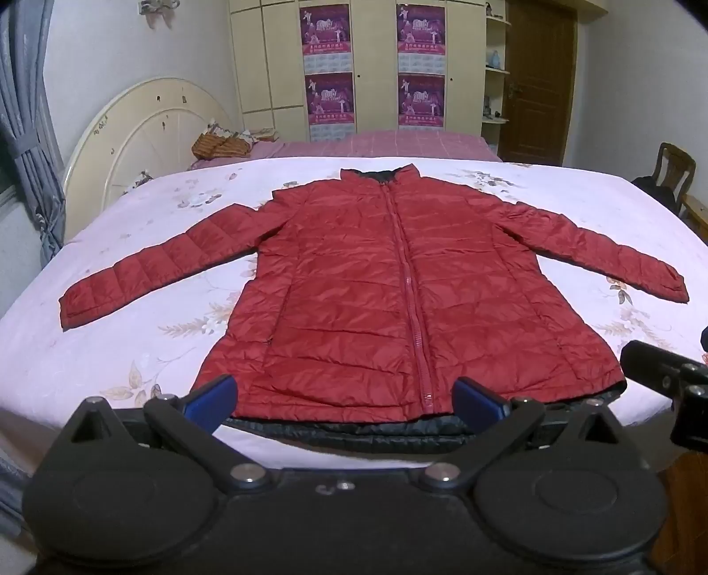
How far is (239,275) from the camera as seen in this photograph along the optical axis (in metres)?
0.51

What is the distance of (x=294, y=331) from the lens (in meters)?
0.40

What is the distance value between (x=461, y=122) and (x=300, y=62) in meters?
1.51

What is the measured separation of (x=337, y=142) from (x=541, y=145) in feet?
8.17

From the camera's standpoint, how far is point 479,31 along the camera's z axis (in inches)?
75.74

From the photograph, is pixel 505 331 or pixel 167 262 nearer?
pixel 505 331

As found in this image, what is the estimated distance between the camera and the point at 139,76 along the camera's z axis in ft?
4.00

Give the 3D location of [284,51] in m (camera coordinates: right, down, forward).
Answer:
(-0.554, -2.116, 2.178)

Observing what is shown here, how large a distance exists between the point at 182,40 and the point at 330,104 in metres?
1.41

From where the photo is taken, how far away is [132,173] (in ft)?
4.23

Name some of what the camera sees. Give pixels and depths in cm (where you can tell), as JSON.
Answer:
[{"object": "red quilted jacket", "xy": [390, 292], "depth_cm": 43.6}, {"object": "wooden chair", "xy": [673, 173]}, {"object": "cream round headboard", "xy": [142, 128], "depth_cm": 129.1}, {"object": "wicker basket", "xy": [221, 144], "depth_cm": 192.0}, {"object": "pale floral sheet", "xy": [133, 345], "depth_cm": 39.4}]

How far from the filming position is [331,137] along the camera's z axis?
2702 millimetres

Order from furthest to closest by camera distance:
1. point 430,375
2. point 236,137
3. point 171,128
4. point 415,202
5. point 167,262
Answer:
point 236,137, point 171,128, point 415,202, point 167,262, point 430,375

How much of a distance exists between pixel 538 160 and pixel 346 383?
3.87 meters

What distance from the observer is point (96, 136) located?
1.00 meters

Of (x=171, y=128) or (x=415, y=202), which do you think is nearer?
(x=415, y=202)

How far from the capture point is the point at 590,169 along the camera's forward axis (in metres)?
2.62

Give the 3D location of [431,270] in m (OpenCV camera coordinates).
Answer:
(0.119, -0.041, 0.467)
